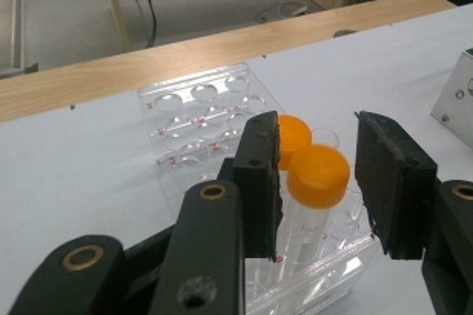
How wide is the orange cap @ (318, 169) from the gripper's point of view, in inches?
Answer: 0.7 in
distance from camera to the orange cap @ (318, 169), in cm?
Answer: 10.0 cm
